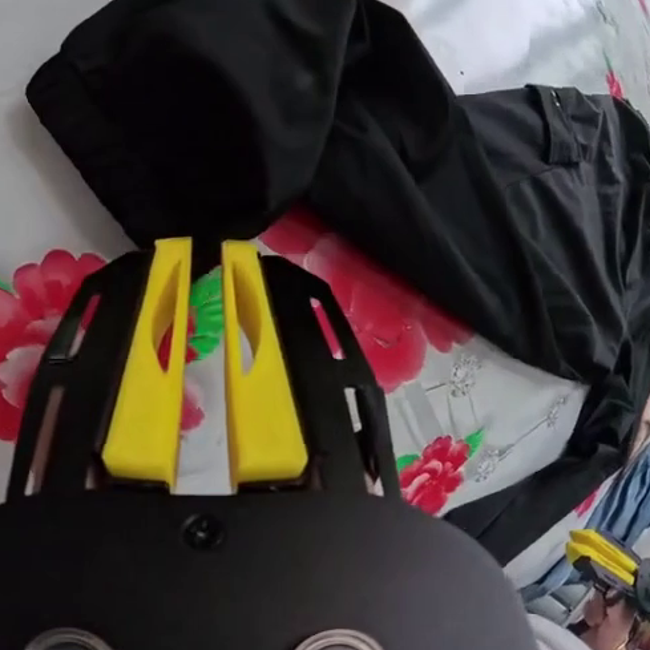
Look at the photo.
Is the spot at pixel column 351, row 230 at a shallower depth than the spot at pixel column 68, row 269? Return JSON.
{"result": false}

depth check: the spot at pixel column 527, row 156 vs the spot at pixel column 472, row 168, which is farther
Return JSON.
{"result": "spot at pixel column 527, row 156"}

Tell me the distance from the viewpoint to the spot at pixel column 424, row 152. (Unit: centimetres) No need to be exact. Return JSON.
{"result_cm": 19}

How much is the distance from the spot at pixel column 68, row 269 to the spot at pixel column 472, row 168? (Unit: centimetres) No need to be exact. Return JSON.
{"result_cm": 23}

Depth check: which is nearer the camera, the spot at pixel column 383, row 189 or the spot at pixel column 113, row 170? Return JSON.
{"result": "spot at pixel column 113, row 170"}

